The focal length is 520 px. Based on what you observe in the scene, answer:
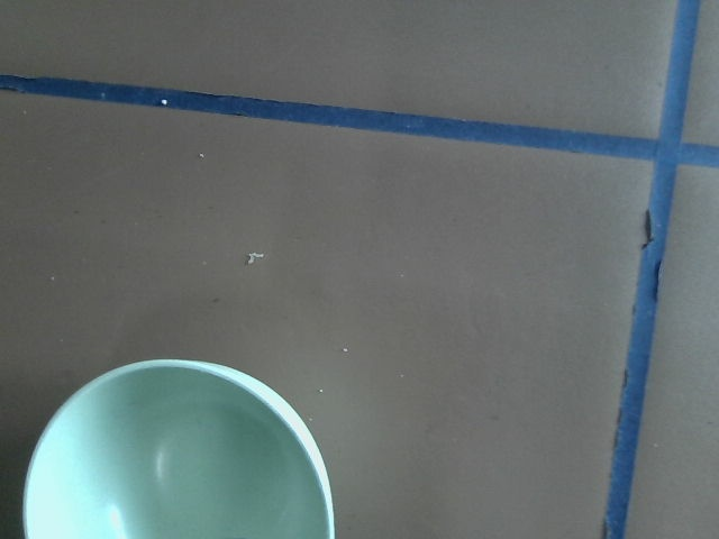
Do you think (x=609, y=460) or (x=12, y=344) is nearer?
(x=609, y=460)

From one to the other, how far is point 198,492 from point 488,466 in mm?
147

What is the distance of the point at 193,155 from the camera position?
0.886 ft

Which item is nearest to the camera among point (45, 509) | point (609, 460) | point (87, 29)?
point (45, 509)

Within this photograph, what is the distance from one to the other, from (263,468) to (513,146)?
20.0cm

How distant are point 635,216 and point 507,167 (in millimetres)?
64

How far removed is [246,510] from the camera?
10.27 inches

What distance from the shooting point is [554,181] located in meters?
0.249

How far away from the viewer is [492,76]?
0.252m

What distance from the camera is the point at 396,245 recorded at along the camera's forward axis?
0.258 m

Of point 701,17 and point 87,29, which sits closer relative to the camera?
point 701,17

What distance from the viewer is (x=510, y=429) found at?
9.93 inches

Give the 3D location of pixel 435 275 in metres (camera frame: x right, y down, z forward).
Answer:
(0.037, 0.004, 0.256)

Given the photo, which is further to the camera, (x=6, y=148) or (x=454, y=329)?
(x=6, y=148)

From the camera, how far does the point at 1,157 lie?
28.3 centimetres

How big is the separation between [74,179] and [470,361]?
22.8 centimetres

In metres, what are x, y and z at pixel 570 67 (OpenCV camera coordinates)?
(0.100, -0.095, 0.247)

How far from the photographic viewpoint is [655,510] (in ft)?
0.802

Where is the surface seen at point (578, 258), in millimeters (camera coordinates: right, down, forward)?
(104, -4, 248)

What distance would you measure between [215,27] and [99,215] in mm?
116

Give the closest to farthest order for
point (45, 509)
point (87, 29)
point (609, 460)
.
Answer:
point (45, 509), point (609, 460), point (87, 29)

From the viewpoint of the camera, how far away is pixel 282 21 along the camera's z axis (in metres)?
0.264

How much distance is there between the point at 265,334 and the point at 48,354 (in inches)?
4.79
